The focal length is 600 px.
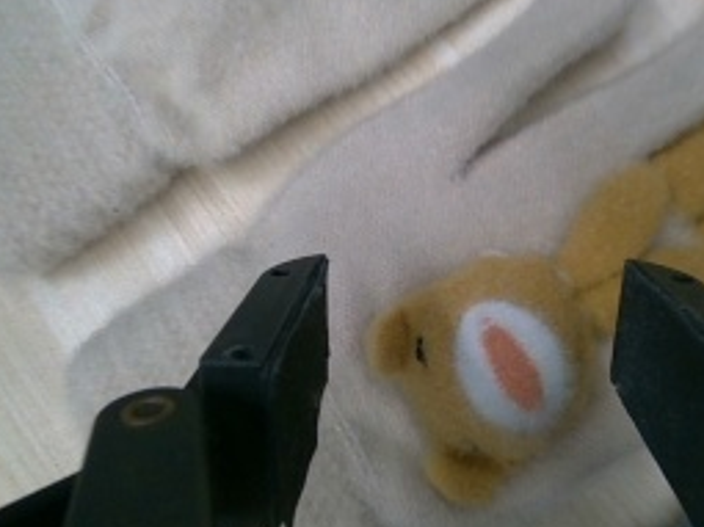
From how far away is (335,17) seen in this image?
15.0 centimetres

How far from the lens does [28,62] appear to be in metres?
0.149

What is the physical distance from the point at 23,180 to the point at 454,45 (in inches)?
4.26

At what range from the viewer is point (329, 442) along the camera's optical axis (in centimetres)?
13.7

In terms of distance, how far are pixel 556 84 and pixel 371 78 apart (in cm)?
4.6

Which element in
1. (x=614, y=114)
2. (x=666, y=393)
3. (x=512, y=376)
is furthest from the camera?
(x=614, y=114)

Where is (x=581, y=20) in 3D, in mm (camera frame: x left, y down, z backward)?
(-55, -59, -138)

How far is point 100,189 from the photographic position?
146mm

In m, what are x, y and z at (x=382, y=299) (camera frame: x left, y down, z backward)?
(-0.007, 0.008, -0.137)

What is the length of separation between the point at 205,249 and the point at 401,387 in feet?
0.203

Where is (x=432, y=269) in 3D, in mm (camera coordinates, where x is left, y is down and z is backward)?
(-19, 1, -139)

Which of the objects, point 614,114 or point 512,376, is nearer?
point 512,376

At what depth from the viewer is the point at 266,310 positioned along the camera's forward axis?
8.3 cm

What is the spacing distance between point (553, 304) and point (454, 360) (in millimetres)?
22

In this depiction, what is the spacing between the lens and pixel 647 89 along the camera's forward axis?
131 millimetres

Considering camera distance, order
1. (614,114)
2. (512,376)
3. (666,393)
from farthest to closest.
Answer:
1. (614,114)
2. (512,376)
3. (666,393)

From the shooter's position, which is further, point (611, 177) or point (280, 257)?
point (280, 257)

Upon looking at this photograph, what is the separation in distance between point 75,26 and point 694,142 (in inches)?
5.69

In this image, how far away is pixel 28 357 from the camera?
16.1 cm

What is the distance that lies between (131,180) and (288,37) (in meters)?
0.051

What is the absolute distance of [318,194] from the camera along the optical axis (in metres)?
0.147

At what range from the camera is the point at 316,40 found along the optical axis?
0.149 metres
